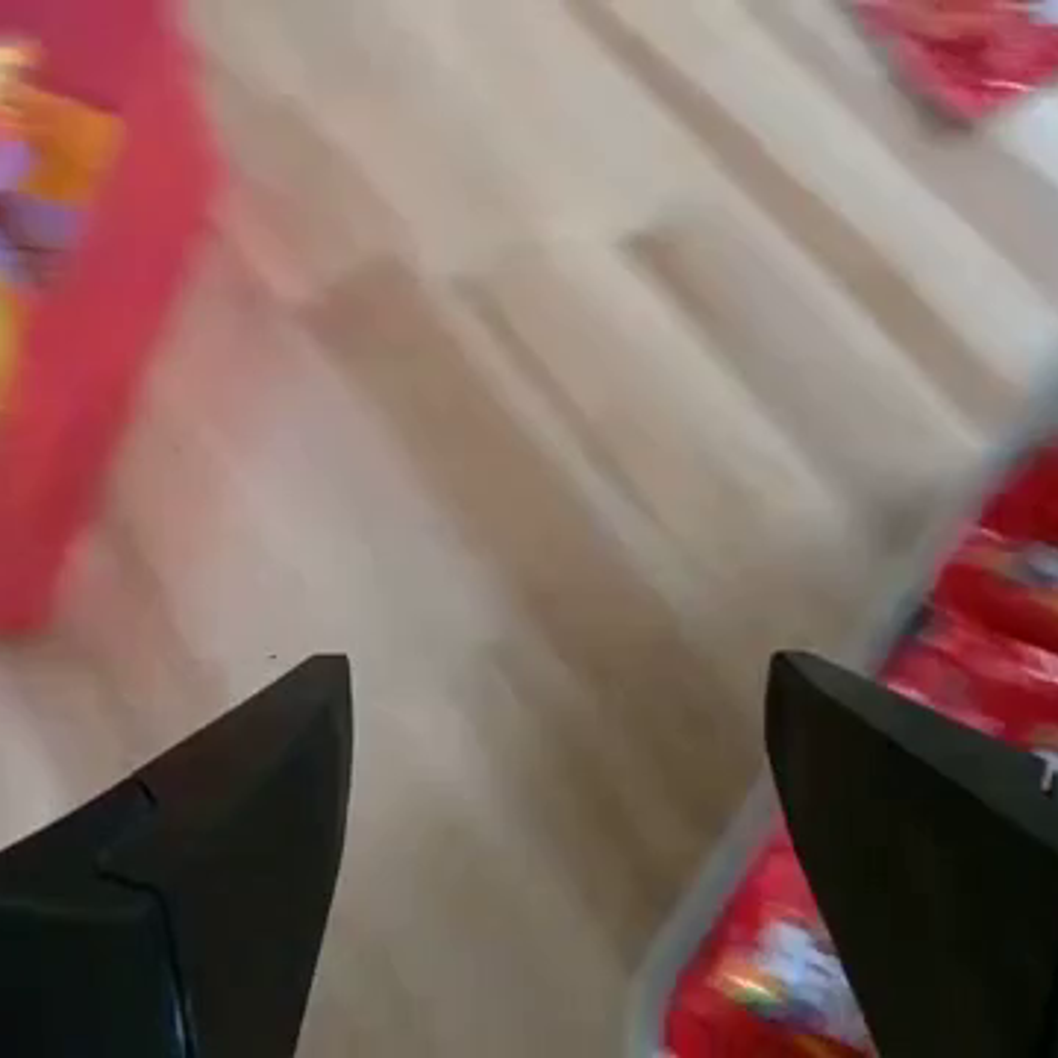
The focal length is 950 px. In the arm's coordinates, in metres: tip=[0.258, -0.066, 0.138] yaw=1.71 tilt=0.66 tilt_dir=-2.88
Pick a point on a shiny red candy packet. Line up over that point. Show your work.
Shiny red candy packet: at (977, 48)
Where the gripper would land: (576, 764)
Error right in the image ~ 0.129 m
Error up in the image ~ 0.217 m
Image right, in the arm's axes = (cos(yaw), sin(yaw)) = (cos(1.71), sin(1.71)) = (-0.139, 0.990)
Image up, in the arm's axes = (-sin(yaw), cos(yaw)) = (-0.990, -0.139)
Move = error right * image right + error up * image up = 0.129 * (-0.139, 0.990) + 0.217 * (-0.990, -0.139) = (-0.233, 0.098) m
Target = tip + move = (0.258, -0.066) + (-0.233, 0.098) = (0.025, 0.032) m
Distance to move = sqrt((-0.233)**2 + 0.098**2) = 0.253 m
Already lined up (within 0.02 m)? 0.253 >= 0.02, so no
